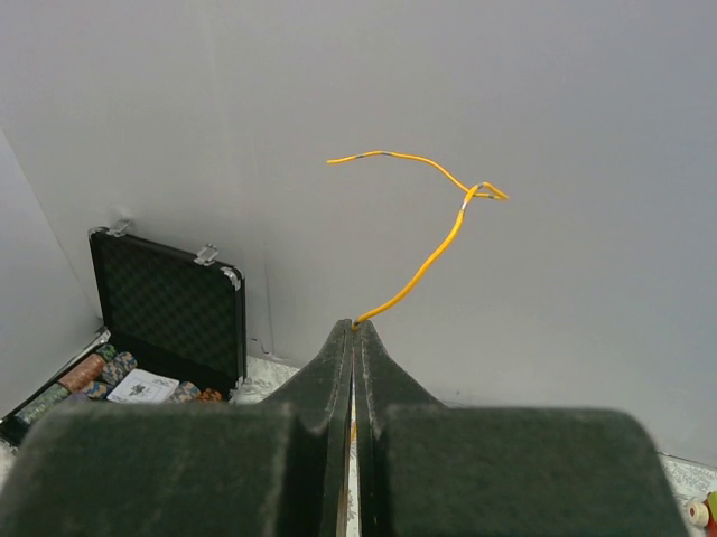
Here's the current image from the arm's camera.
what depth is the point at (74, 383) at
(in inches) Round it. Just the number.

28

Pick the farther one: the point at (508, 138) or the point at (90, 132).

point at (90, 132)

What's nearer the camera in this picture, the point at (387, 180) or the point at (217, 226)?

point at (387, 180)

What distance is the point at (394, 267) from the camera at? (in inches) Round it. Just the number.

24

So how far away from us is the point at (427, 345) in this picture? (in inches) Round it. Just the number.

27

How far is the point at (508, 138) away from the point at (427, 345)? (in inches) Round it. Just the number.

13

